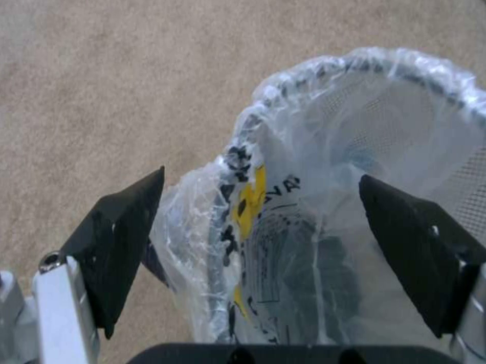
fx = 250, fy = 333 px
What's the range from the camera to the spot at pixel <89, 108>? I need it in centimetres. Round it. That's 46 cm.
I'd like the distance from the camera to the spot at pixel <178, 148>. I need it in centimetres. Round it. Its depth is about 45 cm.
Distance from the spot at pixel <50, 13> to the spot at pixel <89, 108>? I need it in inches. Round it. Somewhere around 9 in.
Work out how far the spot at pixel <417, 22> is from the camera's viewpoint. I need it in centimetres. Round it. 58 cm from the camera.
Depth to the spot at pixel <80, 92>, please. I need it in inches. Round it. It's 19 in away.
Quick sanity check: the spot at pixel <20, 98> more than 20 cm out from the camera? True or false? True.
